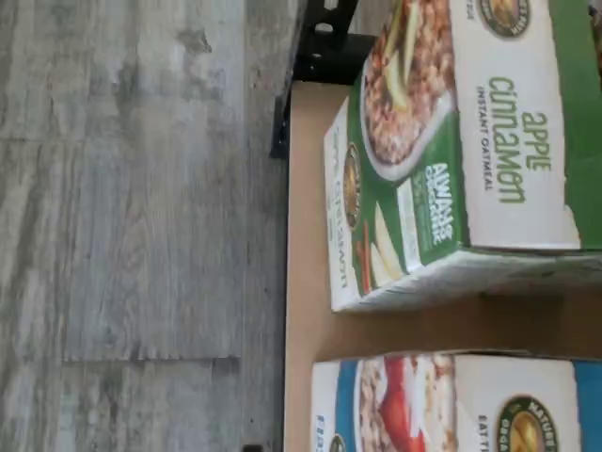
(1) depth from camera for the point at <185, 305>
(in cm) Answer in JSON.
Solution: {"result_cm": 45.0}
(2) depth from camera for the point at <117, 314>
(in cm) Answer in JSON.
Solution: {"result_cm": 44.0}
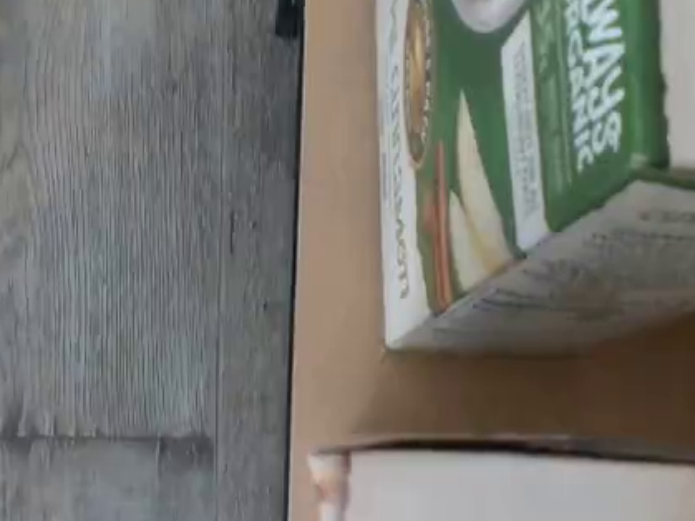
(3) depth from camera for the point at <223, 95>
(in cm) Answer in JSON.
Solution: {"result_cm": 42.4}
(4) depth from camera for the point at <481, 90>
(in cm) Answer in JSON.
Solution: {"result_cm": 19.7}
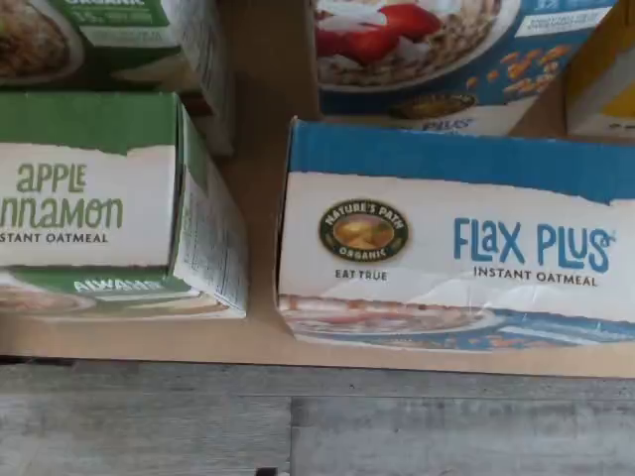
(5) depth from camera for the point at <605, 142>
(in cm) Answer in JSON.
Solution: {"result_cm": 41.2}
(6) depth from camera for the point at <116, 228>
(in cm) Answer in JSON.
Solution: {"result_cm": 19.6}
